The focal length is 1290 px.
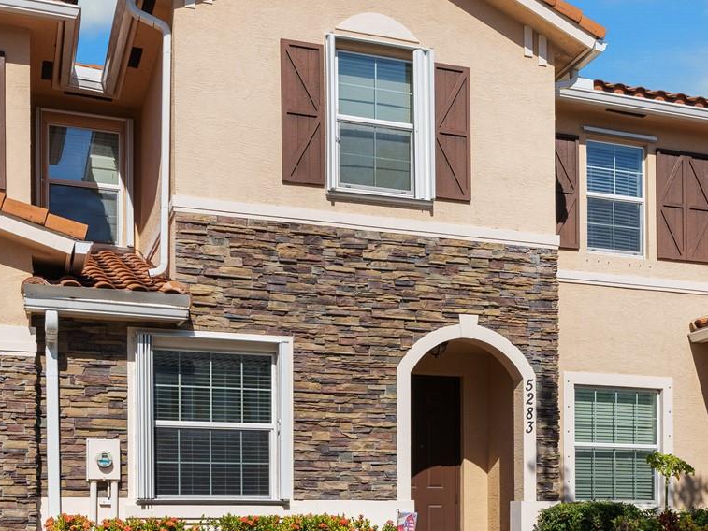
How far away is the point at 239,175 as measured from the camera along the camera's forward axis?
46.5 feet

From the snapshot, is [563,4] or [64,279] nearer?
[64,279]

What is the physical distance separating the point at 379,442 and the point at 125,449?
289 centimetres

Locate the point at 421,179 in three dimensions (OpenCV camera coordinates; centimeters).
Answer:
(79, -100, 1500)

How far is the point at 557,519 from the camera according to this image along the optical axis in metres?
14.9

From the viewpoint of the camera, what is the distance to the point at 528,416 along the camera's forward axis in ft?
50.0

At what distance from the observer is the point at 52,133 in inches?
664

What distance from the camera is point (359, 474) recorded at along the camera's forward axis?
46.9 ft

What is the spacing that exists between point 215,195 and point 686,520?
6548 mm

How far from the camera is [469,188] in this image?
15.2 meters

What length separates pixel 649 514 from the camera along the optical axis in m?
15.6

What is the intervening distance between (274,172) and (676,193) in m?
6.29

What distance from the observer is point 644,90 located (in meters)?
17.2

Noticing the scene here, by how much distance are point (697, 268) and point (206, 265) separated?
7.43m

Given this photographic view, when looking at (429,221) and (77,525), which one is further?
(429,221)

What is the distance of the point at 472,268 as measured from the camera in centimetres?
1515

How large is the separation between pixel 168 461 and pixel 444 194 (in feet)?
14.5

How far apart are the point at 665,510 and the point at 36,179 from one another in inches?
357

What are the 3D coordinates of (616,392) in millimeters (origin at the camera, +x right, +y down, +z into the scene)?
(3458, 1666, 16880)

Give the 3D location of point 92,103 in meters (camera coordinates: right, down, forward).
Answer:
(-3.42, -2.12, 16.87)

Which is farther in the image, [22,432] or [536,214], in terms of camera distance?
[536,214]
